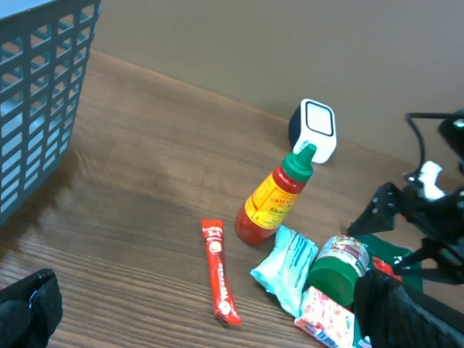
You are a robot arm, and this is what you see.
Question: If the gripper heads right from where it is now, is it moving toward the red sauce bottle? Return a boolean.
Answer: true

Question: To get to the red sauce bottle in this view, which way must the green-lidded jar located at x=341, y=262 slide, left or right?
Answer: left

